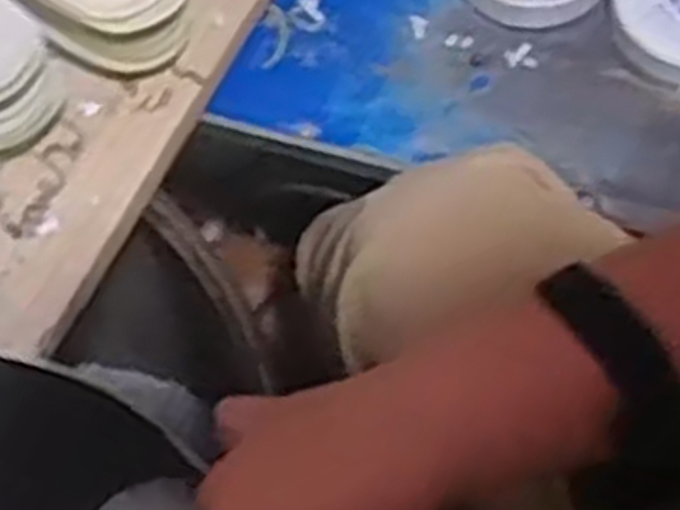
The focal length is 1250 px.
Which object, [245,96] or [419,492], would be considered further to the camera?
[245,96]

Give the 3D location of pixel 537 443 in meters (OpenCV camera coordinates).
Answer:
(0.068, 0.065, 0.426)

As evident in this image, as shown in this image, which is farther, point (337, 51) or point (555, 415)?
point (337, 51)

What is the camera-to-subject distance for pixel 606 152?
28.93 inches

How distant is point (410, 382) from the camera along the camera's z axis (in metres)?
0.44

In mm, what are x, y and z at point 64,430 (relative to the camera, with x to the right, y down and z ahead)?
(-130, 83, 599)

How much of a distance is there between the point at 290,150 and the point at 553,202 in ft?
0.58

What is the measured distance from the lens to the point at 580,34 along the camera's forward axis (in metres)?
0.76

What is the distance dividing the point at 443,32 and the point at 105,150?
0.22 metres

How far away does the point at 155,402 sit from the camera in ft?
3.43

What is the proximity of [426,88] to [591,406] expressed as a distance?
372 millimetres

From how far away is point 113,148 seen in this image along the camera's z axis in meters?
0.70

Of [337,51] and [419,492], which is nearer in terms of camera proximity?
[419,492]

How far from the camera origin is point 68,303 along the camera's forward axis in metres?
0.66

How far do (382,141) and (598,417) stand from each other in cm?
34.4

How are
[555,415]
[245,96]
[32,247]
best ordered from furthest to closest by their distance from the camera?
[245,96], [32,247], [555,415]

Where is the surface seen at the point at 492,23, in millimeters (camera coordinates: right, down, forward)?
(96, -145, 777)

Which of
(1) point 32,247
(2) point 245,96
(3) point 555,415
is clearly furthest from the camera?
(2) point 245,96

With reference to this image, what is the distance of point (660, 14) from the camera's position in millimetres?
760

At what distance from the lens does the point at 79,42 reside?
2.236ft

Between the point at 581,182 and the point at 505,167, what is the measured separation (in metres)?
0.08

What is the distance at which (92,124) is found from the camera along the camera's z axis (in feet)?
2.29

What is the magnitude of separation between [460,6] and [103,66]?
0.756 feet
